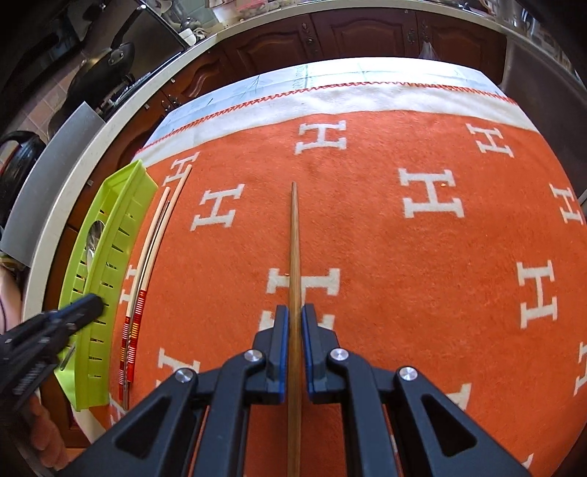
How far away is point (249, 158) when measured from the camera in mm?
201

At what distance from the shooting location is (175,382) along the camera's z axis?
0.197 ft

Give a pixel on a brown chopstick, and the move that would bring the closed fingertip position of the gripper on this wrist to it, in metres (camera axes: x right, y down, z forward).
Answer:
(293, 239), offset (-0.001, -0.046, 0.019)

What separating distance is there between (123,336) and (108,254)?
0.085 metres

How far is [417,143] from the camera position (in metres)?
0.154

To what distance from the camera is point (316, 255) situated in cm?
14.2

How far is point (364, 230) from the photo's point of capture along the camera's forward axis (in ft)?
0.456

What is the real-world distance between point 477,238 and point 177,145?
368 millimetres

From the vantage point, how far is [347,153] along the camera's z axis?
16.9 centimetres

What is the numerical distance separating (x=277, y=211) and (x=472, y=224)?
0.142 metres

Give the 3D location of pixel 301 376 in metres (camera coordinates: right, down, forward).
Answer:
(0.004, 0.067, 0.110)

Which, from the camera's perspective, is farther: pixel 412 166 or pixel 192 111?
pixel 192 111

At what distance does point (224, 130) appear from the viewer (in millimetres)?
243

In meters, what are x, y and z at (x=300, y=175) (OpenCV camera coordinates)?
(0.006, -0.062, 0.172)

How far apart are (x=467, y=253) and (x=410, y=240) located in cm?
4.1

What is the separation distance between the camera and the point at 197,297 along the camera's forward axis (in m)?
0.157

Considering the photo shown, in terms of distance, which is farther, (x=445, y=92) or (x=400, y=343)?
(x=445, y=92)
